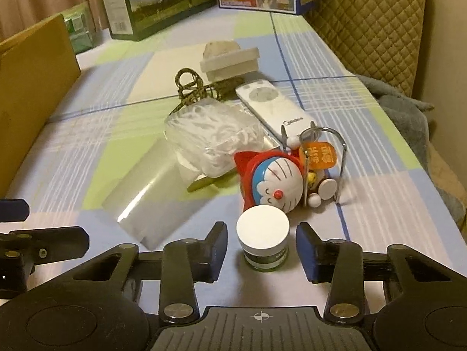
**To put the white lid at (x=262, y=227) where the grey cloth at (x=405, y=111) is, should it go right or left in the photo?**
right

**Pick the grey cloth at (x=405, y=111) as your reference: is the white remote at (x=260, y=96) to the left or to the right in the frame?**
left

**Look at the white remote at (x=260, y=96). Is the grey cloth at (x=405, y=111) closer to the camera than that, or farther?**
farther

**Is the white lid at (x=262, y=227) too wide to fit between gripper fingers that open to 52 mm?**
no

**Would getting the grey cloth at (x=405, y=111) to the white lid at (x=262, y=227) involve moving it closer to the camera or farther from the camera?**
closer

